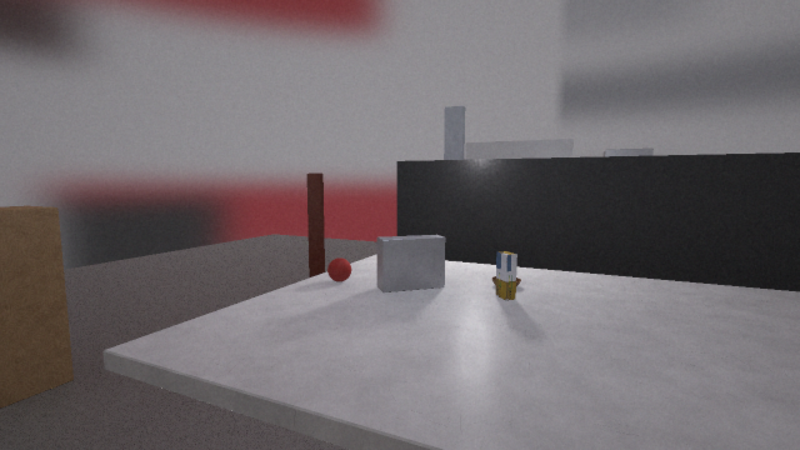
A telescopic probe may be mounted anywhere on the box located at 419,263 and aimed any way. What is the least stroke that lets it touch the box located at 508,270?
11.8 cm
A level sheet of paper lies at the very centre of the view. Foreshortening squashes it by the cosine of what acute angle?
84°
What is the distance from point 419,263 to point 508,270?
19.0 cm
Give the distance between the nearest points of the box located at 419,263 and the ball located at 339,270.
7.7 cm
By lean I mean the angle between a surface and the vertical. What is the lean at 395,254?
0°
